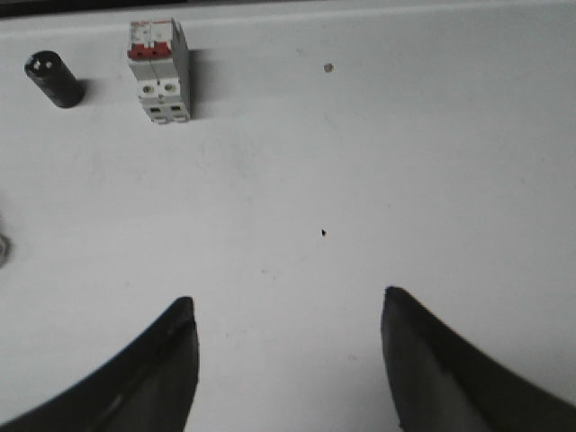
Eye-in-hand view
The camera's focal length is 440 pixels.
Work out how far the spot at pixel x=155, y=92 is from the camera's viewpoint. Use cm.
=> 36.3 cm
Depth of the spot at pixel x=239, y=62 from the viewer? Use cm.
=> 42.4 cm
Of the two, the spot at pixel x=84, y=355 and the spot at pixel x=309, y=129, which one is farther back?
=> the spot at pixel x=309, y=129
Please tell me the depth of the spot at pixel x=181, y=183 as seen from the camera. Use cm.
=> 38.0 cm
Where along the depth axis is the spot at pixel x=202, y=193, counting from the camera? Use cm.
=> 37.7 cm
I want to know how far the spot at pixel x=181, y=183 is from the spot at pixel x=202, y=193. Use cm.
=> 2.2 cm
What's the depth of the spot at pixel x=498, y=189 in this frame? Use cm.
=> 37.5 cm
